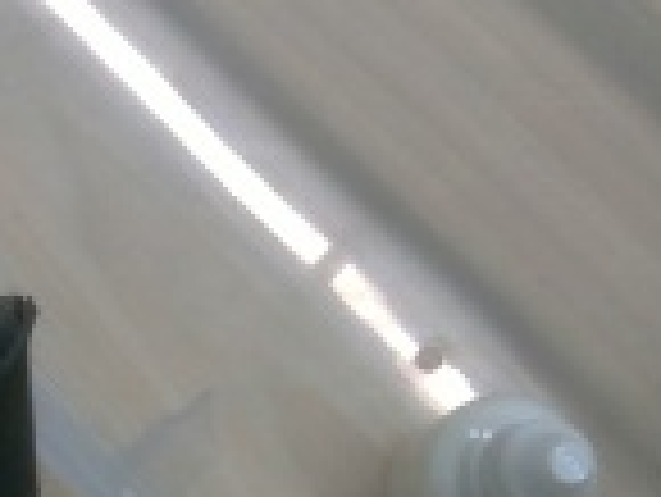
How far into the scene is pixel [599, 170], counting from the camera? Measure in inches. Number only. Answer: 10.1
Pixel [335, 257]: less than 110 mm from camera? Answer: no
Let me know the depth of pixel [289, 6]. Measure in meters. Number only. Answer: 0.262
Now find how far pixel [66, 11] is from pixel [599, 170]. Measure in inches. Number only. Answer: 5.6
